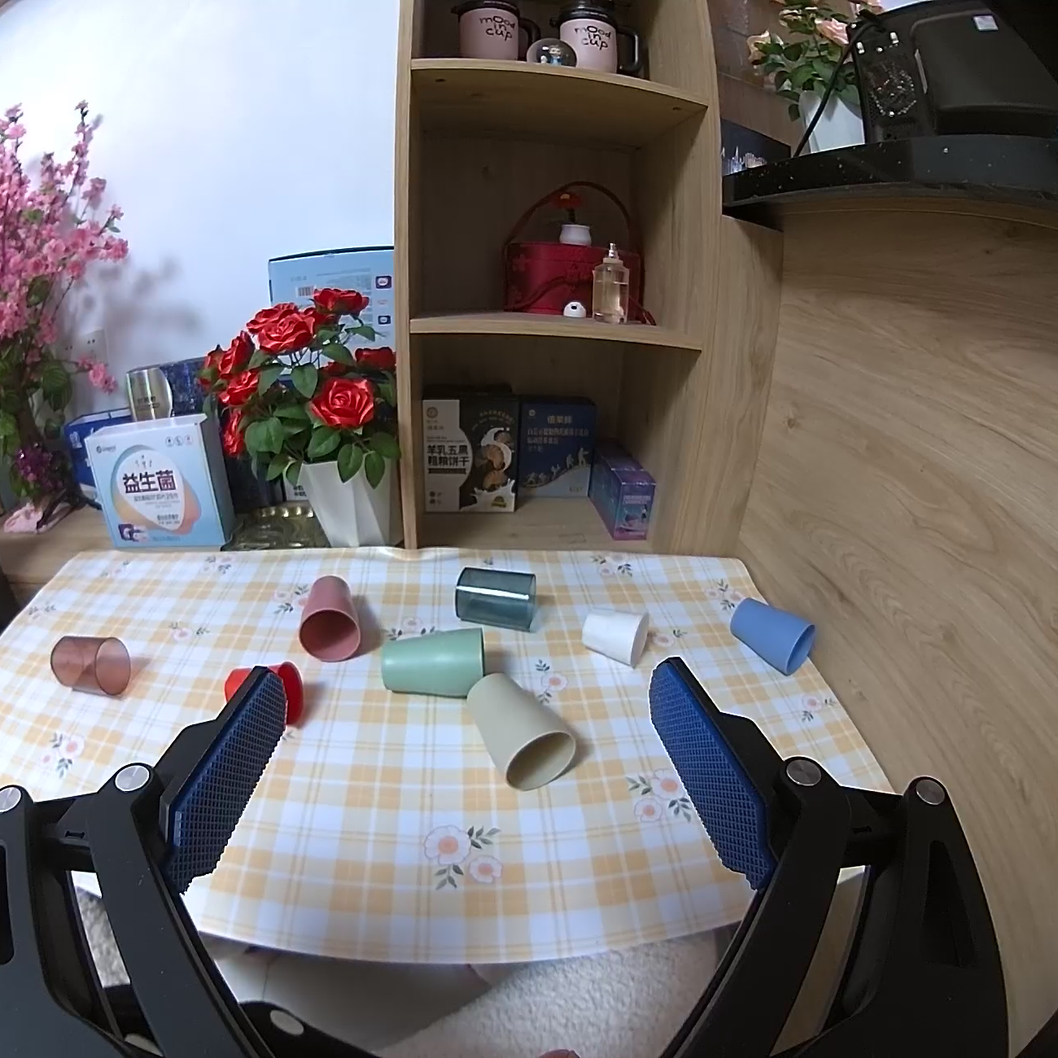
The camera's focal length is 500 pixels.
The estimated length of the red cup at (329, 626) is 10.6cm.
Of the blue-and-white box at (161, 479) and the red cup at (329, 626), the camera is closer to the red cup.
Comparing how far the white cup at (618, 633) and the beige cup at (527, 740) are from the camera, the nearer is the beige cup.
